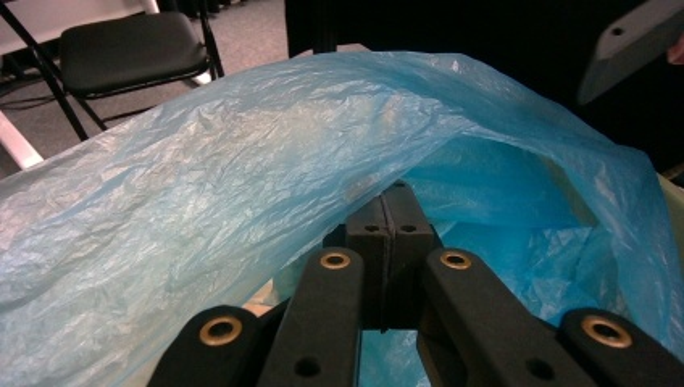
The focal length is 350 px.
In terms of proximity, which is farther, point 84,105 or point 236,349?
point 84,105

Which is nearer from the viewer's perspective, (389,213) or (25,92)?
(389,213)

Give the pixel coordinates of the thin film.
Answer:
(266, 176)

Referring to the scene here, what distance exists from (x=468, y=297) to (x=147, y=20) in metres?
1.364

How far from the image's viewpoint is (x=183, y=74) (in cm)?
97.5

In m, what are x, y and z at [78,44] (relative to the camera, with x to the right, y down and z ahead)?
(-0.762, -0.432, 1.003)

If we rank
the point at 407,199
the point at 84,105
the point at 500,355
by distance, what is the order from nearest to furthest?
the point at 500,355 < the point at 407,199 < the point at 84,105

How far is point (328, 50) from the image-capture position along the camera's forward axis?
150.9 cm

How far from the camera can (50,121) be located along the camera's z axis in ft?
4.798

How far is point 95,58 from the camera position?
37.55 inches

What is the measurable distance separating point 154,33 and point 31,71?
1.042 metres

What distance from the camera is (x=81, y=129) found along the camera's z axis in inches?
37.82

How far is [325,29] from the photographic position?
1437 mm

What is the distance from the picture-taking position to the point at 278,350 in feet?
0.165

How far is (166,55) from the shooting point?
97.6 centimetres

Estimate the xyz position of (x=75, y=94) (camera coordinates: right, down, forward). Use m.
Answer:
(-0.688, -0.257, 0.895)

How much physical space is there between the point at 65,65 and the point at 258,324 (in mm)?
1186
